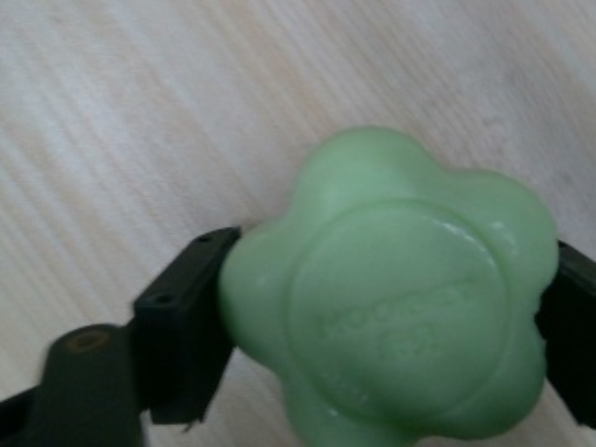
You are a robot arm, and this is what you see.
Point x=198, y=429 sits 11 cm from the camera.
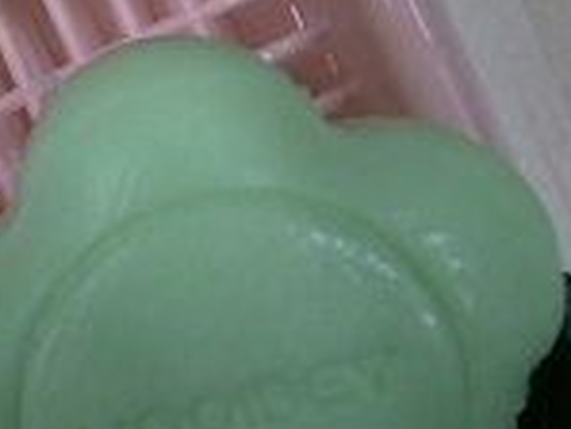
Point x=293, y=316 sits 7 cm from the camera.
